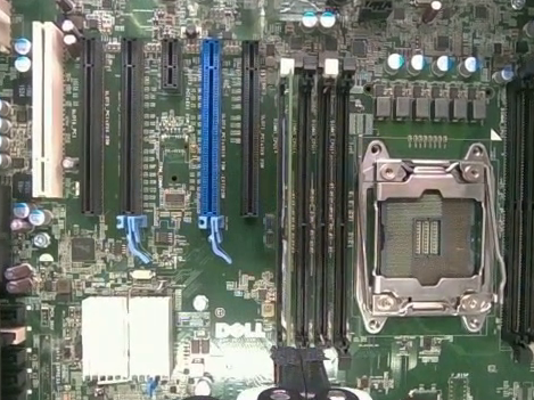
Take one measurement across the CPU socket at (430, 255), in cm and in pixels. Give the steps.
True size ≈ 8.3 cm
Edges: (430, 160), (430, 316)
Apparent size = 316 - 160 = 156 px
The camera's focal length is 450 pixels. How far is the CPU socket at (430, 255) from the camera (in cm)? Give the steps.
Depth = focal length * true size / apparent size = 450 * 8.3 / 156 = 23.9 cm
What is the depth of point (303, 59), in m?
0.220
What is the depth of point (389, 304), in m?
0.237
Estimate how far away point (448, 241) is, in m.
0.241
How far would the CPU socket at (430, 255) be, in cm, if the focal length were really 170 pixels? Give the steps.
Depth = focal length * true size / apparent size = 170 * 8.3 / 156 = 9.0 cm
